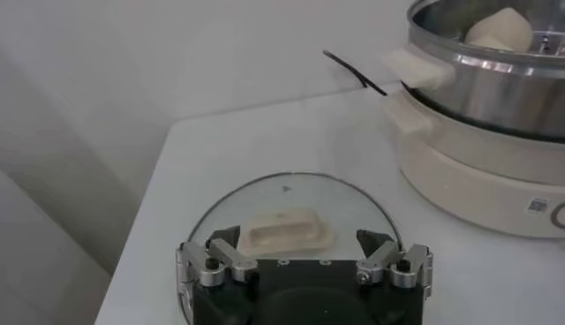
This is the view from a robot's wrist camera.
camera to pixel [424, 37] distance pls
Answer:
300 millimetres
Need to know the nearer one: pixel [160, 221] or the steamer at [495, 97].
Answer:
the steamer at [495, 97]
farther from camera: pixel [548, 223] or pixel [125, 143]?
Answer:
pixel [125, 143]
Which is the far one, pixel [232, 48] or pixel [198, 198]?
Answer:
pixel [232, 48]
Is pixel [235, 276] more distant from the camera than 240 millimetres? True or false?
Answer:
false
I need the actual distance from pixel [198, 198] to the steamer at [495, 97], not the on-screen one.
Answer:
412 millimetres
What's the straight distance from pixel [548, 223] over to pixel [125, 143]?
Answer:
768 millimetres
